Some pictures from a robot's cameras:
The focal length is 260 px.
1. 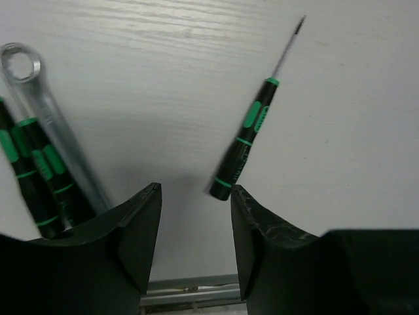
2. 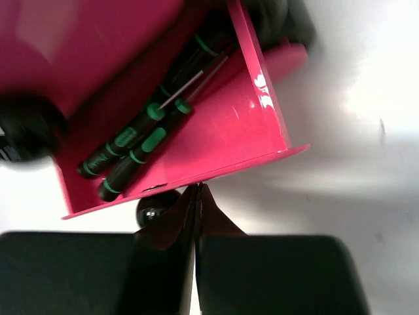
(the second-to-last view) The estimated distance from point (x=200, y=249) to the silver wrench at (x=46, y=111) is 6 inches.
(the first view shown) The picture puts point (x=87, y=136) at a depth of 7 inches.
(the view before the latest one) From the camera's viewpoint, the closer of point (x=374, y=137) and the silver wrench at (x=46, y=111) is the silver wrench at (x=46, y=111).
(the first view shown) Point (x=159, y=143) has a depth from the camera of 7 inches.
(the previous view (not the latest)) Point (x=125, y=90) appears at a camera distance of 7 inches.
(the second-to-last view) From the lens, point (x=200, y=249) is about 9 inches away.
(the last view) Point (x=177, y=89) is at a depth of 5 inches.
